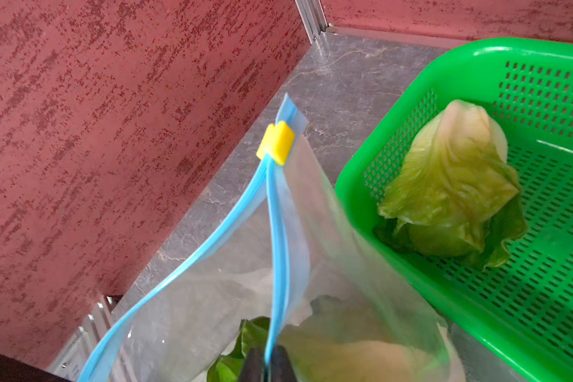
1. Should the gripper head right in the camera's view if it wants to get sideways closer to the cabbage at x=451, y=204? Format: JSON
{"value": "yes"}
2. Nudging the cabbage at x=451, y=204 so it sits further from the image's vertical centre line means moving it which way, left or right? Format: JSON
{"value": "right"}
